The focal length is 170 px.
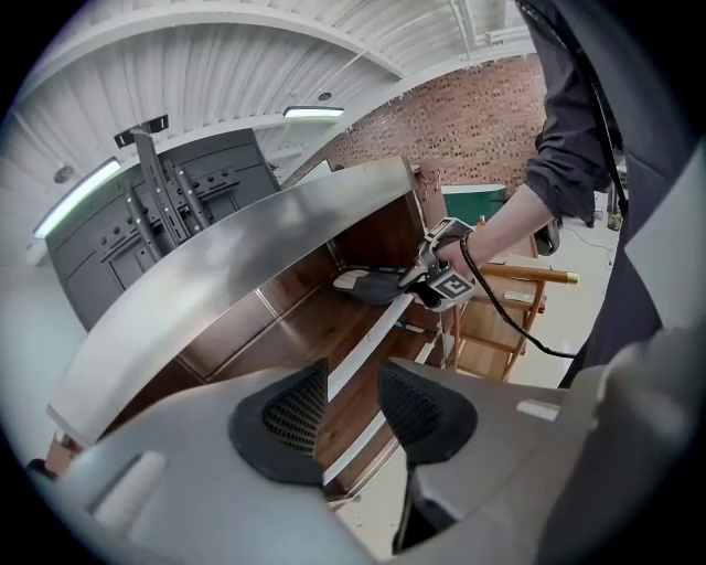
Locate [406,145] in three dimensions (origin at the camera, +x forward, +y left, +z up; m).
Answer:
(2.464, -0.981, 2.464)

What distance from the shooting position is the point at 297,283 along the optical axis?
639mm

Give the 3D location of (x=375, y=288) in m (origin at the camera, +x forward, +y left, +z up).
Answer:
(0.442, -0.062, -0.022)

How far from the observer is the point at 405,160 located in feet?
1.018

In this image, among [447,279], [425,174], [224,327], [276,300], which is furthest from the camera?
[276,300]

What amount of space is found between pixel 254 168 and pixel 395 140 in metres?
3.013

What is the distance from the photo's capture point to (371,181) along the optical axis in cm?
24.3

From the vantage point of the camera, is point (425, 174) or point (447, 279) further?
point (425, 174)

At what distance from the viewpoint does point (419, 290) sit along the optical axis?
35.0cm

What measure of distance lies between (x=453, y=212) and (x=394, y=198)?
2646 mm

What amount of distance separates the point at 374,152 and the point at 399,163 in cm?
350.8

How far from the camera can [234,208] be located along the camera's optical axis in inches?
25.71

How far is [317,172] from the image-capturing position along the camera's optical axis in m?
2.397

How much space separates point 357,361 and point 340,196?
0.303 metres

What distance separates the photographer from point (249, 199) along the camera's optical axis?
70.1cm

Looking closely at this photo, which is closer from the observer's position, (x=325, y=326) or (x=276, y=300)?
(x=325, y=326)

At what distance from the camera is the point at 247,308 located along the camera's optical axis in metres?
0.517

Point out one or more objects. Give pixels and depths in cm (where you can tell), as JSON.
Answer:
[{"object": "slipper", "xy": [373, 288]}, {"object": "dark wooden shelf", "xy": [290, 330], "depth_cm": 52.6}]
